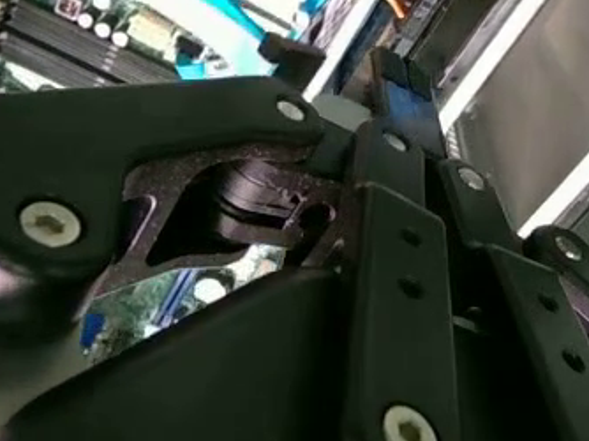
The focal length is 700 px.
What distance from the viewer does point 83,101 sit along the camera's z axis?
0.09 metres

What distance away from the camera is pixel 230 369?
74 mm

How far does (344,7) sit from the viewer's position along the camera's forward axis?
22.7cm

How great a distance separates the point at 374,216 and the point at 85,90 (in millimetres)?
42

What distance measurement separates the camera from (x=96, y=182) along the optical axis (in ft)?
0.26

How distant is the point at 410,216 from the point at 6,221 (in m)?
0.05

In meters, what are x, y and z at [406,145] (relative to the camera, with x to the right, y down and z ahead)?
(0.021, -0.014, 0.128)

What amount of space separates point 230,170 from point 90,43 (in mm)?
267

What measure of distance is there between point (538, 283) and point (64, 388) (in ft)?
0.21

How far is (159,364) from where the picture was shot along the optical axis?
7.1 cm

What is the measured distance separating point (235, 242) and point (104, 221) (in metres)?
0.04

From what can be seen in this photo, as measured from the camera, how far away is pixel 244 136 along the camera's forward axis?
102 mm

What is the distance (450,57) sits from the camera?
0.20 m

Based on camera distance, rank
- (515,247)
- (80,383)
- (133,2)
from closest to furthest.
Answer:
(80,383) → (515,247) → (133,2)

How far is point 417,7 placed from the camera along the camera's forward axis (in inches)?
7.01

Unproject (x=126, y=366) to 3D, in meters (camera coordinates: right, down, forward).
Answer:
(-0.016, 0.014, 0.070)

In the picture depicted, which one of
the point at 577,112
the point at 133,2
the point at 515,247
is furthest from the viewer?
the point at 133,2

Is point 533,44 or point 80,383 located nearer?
point 80,383

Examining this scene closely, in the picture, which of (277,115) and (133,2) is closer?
(277,115)

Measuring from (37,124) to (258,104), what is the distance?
3.6 cm

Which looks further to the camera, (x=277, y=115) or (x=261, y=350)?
(x=277, y=115)

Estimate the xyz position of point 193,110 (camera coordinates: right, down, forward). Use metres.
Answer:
(-0.014, -0.016, 0.100)

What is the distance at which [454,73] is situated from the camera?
0.20m
